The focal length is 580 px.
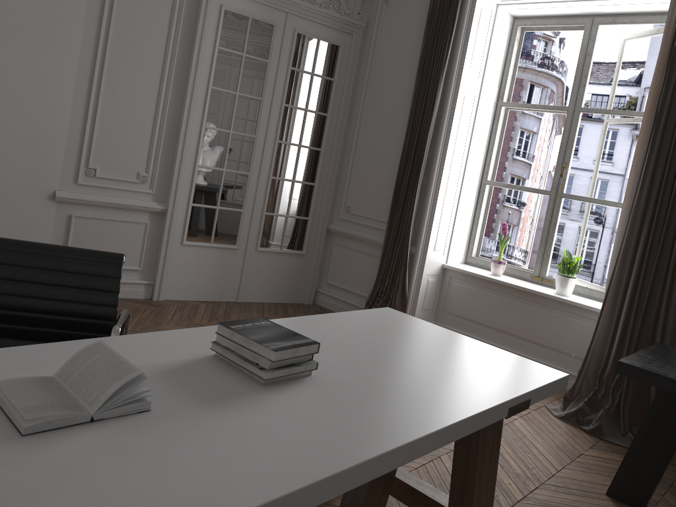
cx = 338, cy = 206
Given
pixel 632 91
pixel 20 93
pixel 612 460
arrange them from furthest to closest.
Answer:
pixel 632 91 → pixel 20 93 → pixel 612 460

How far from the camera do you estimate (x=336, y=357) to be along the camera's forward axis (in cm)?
198

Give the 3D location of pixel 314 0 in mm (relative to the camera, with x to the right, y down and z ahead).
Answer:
(-211, -1853, 5253)

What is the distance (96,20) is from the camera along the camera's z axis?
439cm

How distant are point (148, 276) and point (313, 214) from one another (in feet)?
5.31

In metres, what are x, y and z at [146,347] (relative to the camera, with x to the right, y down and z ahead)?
(-0.57, 0.42, 1.75)

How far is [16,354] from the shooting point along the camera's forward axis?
5.03 ft

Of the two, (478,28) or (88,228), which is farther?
(478,28)

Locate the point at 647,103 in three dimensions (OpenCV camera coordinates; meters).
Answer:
(2.06, -0.68, 3.87)

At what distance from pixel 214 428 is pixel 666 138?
3.55 metres

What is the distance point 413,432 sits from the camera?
4.92 feet

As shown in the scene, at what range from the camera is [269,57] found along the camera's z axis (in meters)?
5.11

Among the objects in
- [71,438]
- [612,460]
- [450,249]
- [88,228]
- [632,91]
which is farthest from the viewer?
[632,91]

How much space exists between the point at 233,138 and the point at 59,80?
1.42 m

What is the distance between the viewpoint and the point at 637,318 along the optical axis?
3758mm

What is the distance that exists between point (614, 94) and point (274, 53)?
120 inches

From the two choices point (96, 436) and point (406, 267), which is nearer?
point (96, 436)

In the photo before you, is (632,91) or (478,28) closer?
(478,28)

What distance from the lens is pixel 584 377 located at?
3990 mm

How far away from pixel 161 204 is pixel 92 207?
1.75ft

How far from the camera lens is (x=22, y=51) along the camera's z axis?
4074 millimetres

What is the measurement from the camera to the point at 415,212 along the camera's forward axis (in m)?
5.03

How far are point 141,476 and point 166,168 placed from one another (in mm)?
3978
